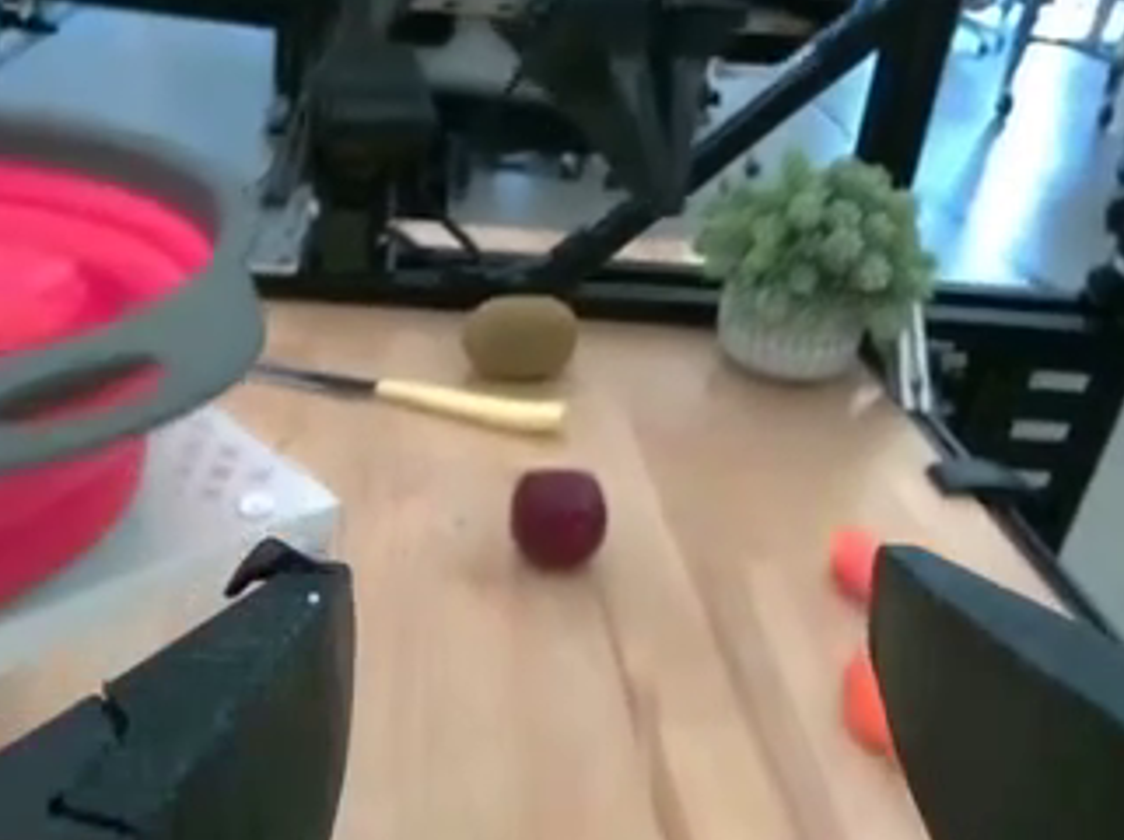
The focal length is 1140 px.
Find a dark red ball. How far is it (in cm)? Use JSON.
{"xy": [558, 516], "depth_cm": 51.7}
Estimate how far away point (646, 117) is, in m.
0.408
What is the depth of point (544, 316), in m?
0.691
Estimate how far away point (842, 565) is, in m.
0.541
